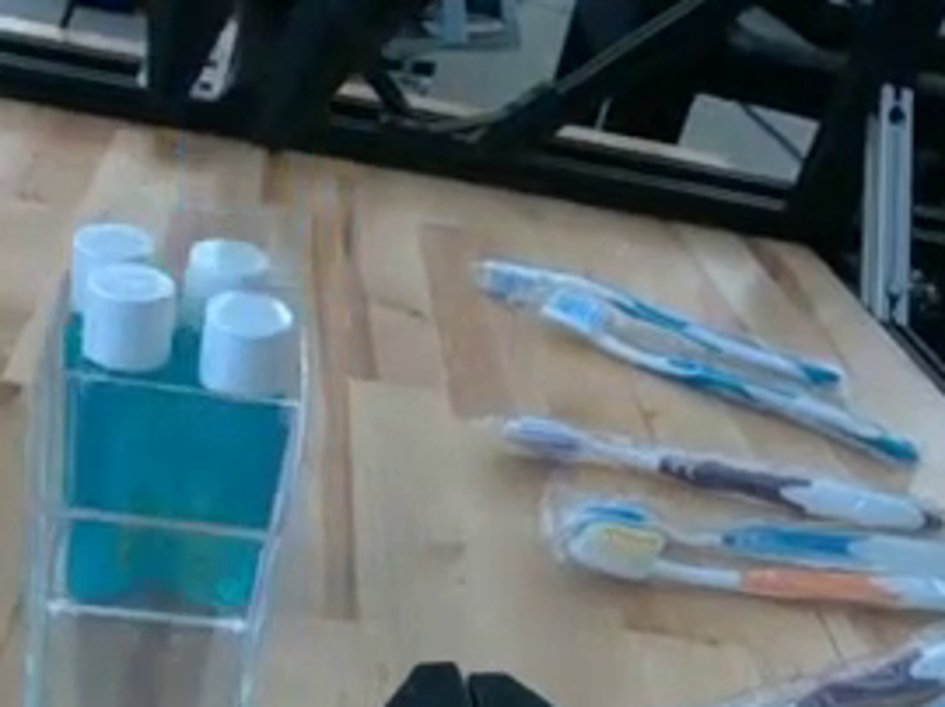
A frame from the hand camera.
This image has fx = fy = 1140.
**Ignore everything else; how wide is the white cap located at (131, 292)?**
2.2 cm

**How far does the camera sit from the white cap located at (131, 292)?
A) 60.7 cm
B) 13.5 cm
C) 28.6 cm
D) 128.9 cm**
C

